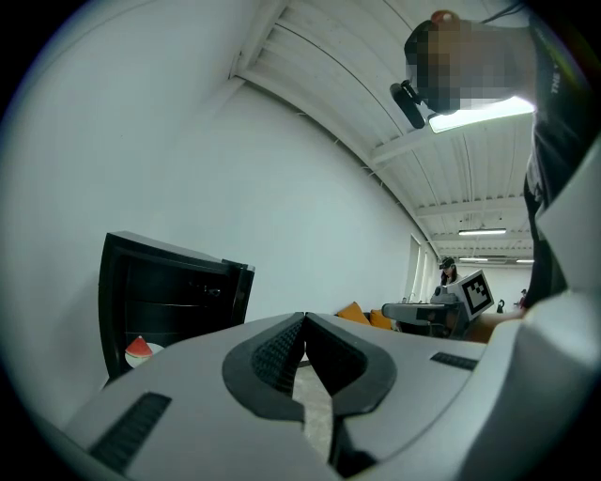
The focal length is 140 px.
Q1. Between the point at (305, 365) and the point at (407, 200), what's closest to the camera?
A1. the point at (305, 365)

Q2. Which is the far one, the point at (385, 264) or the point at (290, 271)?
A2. the point at (385, 264)

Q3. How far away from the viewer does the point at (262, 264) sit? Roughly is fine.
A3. 1.1 m

